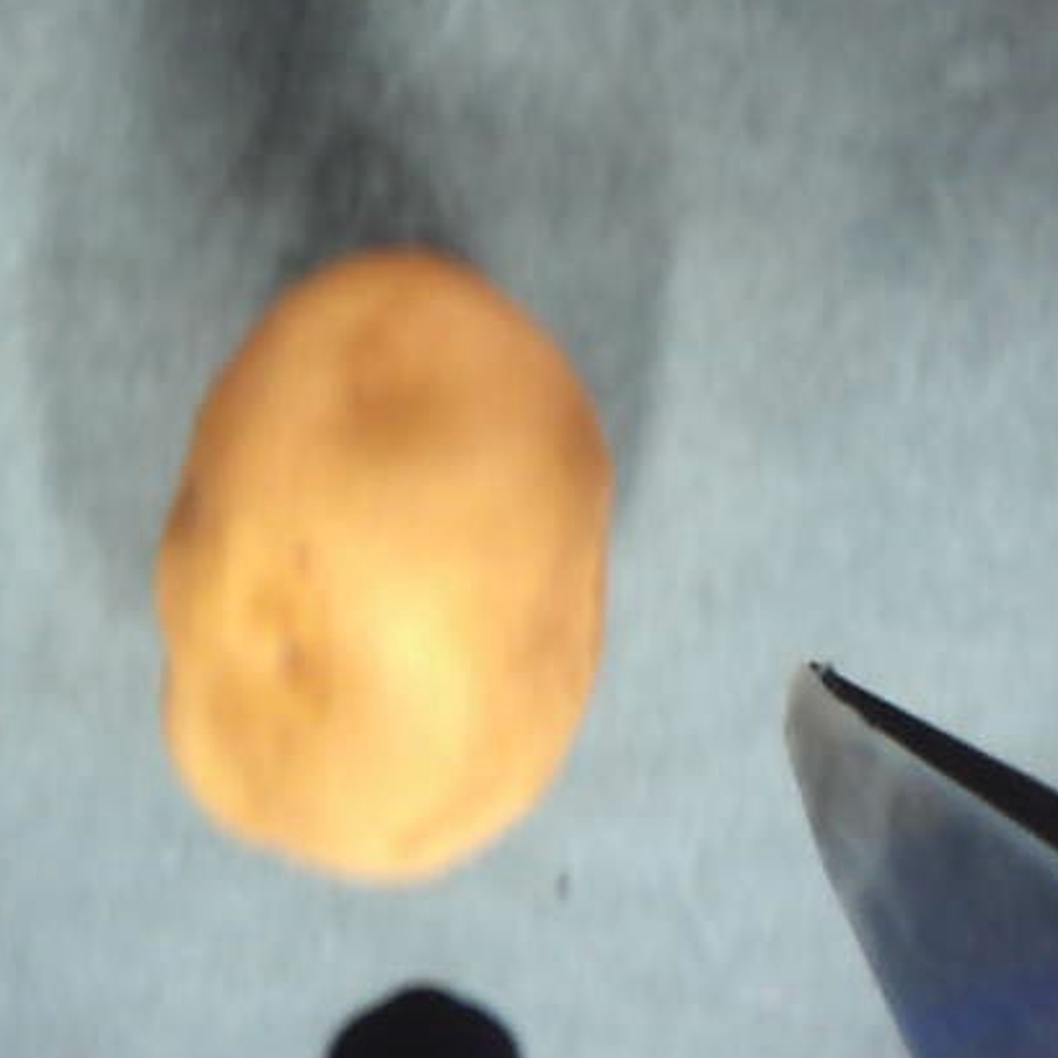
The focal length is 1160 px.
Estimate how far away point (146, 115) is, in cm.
17.5
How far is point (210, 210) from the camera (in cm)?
18.1
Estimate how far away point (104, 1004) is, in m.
0.24
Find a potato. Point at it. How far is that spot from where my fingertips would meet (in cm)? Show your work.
Where the fingertips would meet: pixel (407, 686), depth ≈ 13.4 cm
Potato: pixel (389, 596), depth ≈ 13.9 cm
Ahead = object depth - fingertip depth = 13.9 - 13.4 = 0.5 cm
Right of the fingertips ≈ -0.2 cm
Down from the fingertips ≈ -1.0 cm
Total distance = √(ahead² + right² + down²) = √(0.5² + (-0.2)² + (-1.0)²) = 1.1 cm
